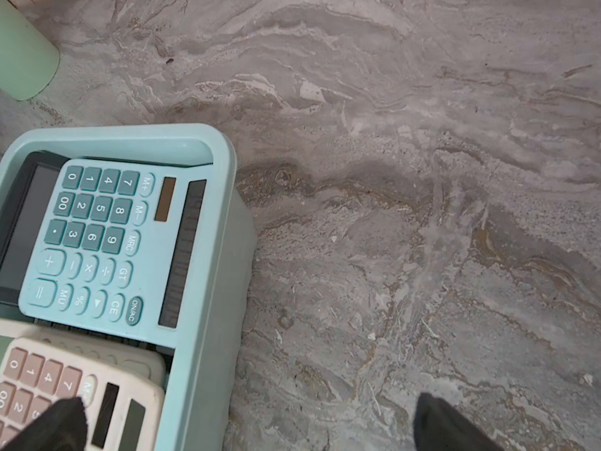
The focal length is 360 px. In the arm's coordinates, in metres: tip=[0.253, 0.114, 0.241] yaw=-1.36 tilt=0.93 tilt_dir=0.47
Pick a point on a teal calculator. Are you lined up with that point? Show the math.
Teal calculator: at (98, 239)
Spot straight below the gripper: (346, 396)
Error right in the image ~ -0.157 m
Error up in the image ~ 0.099 m
Image right, in the arm's axes = (cos(yaw), sin(yaw)) = (cos(-1.36), sin(-1.36)) = (0.209, -0.978)
Image up, in the arm's axes = (-sin(yaw), cos(yaw)) = (0.978, 0.209)
Move = error right * image right + error up * image up = -0.157 * (0.209, -0.978) + 0.099 * (0.978, 0.209) = (0.064, 0.174) m
New position = tip + move = (0.253, 0.114) + (0.064, 0.174) = (0.317, 0.288) m
Distance to move = sqrt(0.064**2 + 0.174**2) = 0.185 m
Lined up (within 0.02 m)? 0.185 >= 0.02, so no
